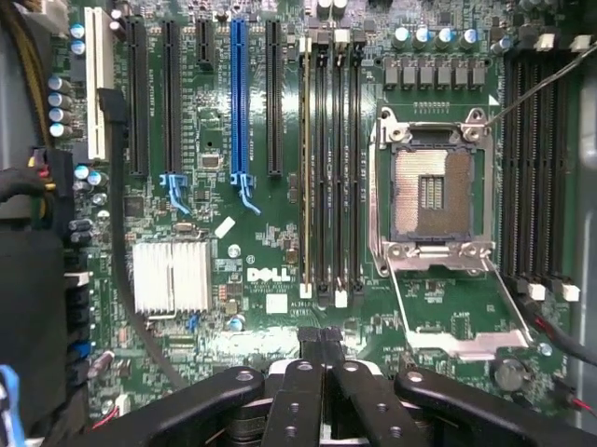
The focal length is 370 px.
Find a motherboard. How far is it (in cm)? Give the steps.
Position in the image: (324, 179)
Opposite edges: (77, 209), (573, 209)
Apparent size = 573 - 77 = 496 px
Real size ≈ 30.8 cm
Distance = focal length * real size / apparent size = 370 * 30.8 / 496 = 23.0 cm
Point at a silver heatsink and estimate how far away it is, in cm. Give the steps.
Position in the image: (171, 270)
Opposite edges: (134, 277), (210, 276)
Apparent size = sqrt((210 - 134)^2 + (277 - 276)^2) = 76 px
Real size ≈ 4.5 cm
Distance = focal length * real size / apparent size = 370 * 4.5 / 76 = 21.9 cm
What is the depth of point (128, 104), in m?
0.217
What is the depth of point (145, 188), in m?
0.225
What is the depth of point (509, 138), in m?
0.220
